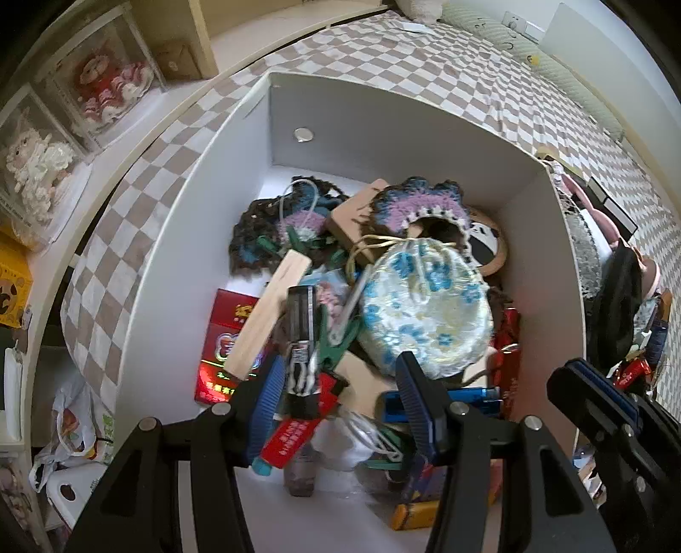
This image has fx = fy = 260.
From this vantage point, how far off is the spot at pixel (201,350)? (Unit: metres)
0.170 m
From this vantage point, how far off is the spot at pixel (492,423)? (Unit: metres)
0.067 m
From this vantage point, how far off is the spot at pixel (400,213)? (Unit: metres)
0.204 m
